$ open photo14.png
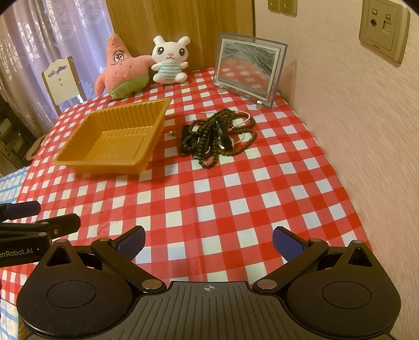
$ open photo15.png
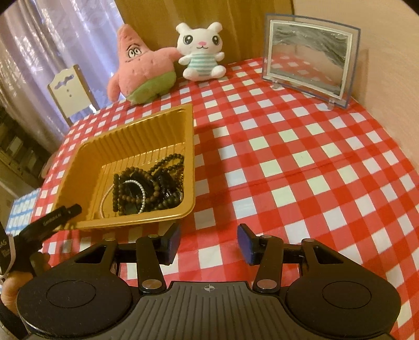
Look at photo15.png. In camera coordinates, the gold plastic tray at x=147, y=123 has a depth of 32.8 cm.
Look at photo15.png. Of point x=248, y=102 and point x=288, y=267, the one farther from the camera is point x=248, y=102.
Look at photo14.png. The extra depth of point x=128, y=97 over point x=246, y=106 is 12.5 cm.
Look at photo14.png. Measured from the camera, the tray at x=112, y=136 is 47.7 cm away.
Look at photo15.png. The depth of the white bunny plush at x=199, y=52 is 42.3 cm.
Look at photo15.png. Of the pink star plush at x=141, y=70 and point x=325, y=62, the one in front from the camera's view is point x=325, y=62.
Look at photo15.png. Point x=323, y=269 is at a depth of 5.9 cm.
